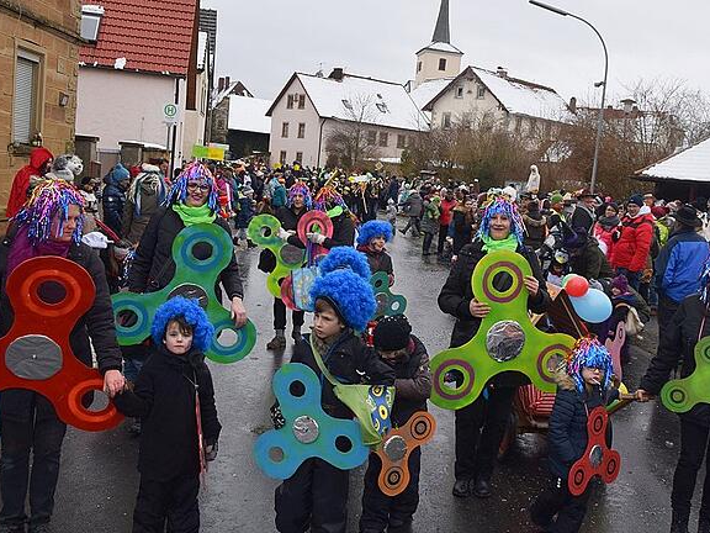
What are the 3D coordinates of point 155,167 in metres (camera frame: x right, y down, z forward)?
(-2.75, -1.37, 10.81)

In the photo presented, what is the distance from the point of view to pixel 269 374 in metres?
7.82

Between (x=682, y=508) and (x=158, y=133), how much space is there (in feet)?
75.3

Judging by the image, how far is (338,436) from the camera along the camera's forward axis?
152 inches

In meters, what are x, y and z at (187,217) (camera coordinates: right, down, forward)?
(-1.21, -0.35, 5.67)

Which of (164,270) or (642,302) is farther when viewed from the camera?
(642,302)

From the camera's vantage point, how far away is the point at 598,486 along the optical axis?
5.63 metres

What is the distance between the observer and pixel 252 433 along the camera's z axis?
6.20m

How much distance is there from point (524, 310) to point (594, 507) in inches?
59.8

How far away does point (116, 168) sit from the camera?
479 inches

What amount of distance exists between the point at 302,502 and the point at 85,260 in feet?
5.73

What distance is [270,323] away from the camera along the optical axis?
403 inches

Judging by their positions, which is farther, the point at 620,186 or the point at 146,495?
the point at 620,186

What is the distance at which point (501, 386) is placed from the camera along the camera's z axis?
16.5ft

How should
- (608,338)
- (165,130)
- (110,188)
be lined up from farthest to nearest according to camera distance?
(165,130)
(110,188)
(608,338)

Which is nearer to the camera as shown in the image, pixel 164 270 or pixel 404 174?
pixel 164 270

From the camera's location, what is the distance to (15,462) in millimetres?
4129

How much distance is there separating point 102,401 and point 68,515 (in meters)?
1.71

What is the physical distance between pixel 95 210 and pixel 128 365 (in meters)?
4.10

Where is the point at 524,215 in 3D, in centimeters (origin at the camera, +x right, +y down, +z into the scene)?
(229, -69, 1026)

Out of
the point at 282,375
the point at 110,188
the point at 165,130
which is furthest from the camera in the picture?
the point at 165,130

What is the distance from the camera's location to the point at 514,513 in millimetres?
5016

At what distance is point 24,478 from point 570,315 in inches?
142
